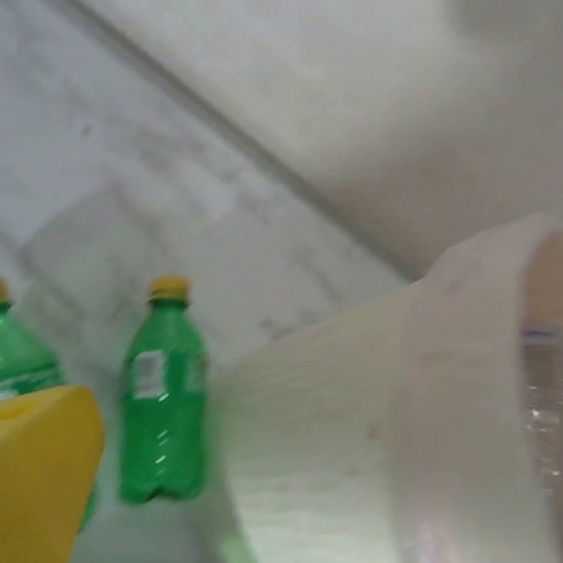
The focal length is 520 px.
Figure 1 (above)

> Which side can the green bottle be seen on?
Left
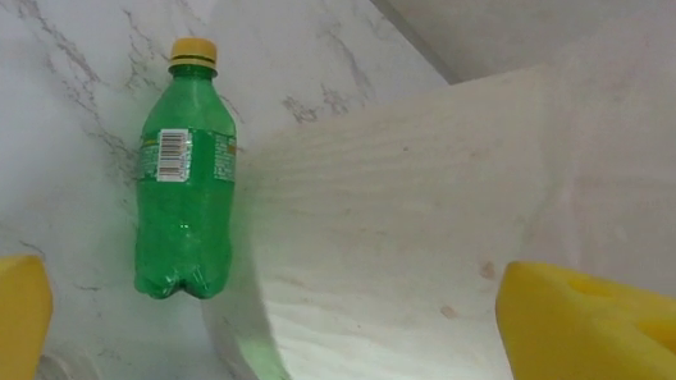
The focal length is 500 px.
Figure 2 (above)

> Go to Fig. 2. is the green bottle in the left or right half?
Left
